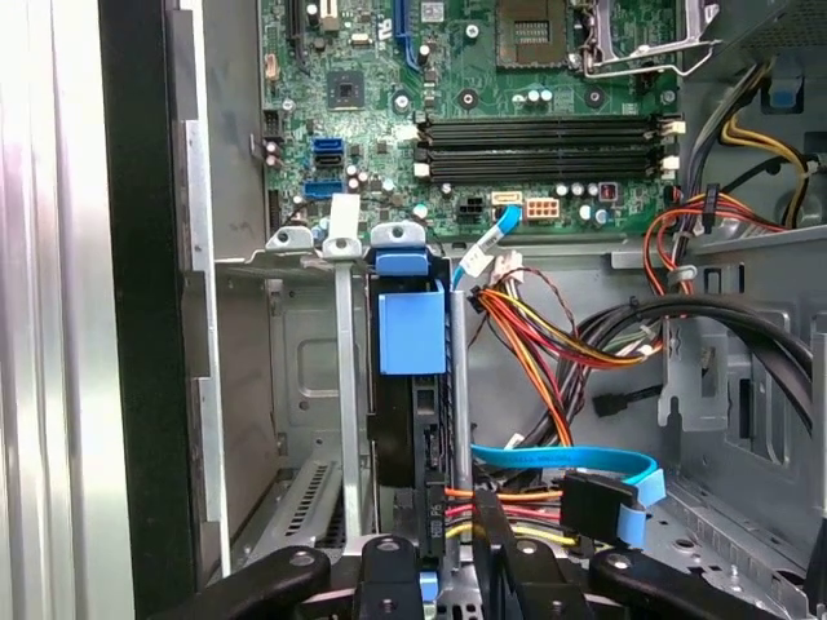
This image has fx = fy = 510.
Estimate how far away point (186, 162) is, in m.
0.151
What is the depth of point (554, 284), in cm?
31.8
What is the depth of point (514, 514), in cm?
16.9
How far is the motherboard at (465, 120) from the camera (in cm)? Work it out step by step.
True size ~ 23.2 cm
Opposite edges: (265, 120), (668, 120)
Size in the image = 668 - 265 = 403 px
Distance from the camera = focal length * true size / size in the image = 510 * 23.2 / 403 = 29.4 cm
